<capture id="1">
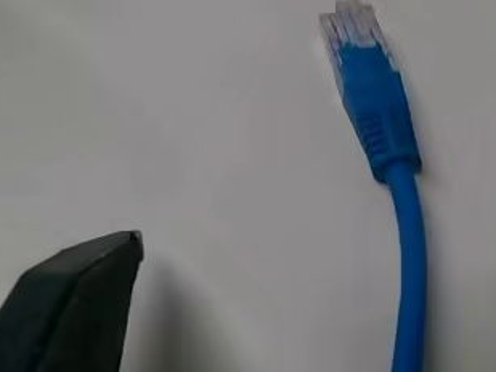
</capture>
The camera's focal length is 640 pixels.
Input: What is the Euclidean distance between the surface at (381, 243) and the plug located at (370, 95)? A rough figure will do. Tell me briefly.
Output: Approximately 3 centimetres.
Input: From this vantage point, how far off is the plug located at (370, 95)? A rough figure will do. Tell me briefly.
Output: Approximately 13 centimetres.
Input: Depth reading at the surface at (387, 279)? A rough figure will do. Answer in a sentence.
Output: That's 11 centimetres.
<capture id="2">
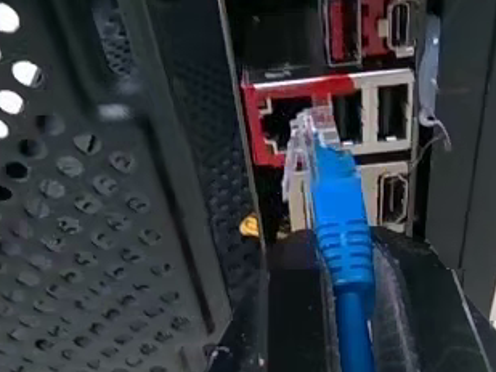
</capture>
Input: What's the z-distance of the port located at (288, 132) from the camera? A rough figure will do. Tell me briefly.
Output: 13 centimetres.
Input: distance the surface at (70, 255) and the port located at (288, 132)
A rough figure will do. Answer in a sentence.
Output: That's roughly 6 centimetres.
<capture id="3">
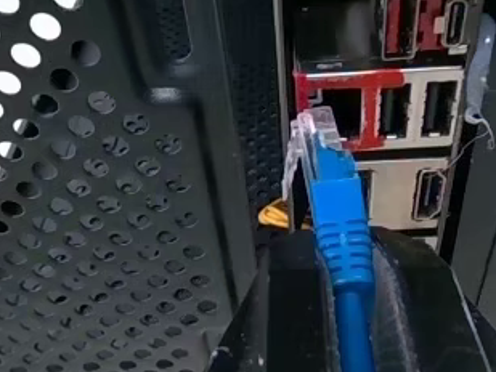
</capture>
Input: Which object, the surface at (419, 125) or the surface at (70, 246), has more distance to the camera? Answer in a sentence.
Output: I think the surface at (70, 246).
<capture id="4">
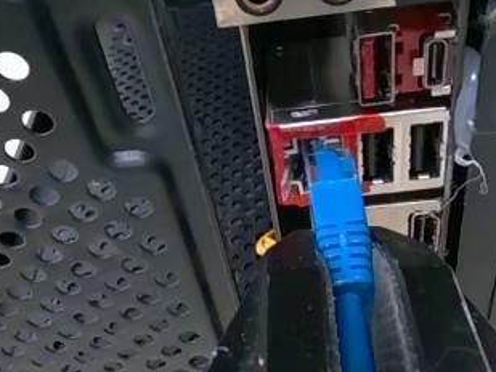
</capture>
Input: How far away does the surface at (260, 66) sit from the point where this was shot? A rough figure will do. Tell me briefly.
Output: Depth: 12 centimetres.
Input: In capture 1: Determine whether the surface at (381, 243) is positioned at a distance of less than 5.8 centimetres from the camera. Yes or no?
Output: no
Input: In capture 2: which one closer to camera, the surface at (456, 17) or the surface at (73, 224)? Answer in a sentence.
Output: I'd say the surface at (456, 17).
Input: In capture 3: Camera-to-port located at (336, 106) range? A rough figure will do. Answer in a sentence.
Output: It's 13 centimetres away.
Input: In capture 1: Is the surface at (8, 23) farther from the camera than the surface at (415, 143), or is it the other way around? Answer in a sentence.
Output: The surface at (8, 23) lies farther out.
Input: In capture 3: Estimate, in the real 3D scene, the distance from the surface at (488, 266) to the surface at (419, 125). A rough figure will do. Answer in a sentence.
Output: They're about 5 centimetres apart.
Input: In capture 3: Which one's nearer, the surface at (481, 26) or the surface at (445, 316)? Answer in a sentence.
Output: The surface at (445, 316) is closer to the camera.
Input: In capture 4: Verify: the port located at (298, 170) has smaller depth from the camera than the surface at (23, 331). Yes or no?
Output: yes
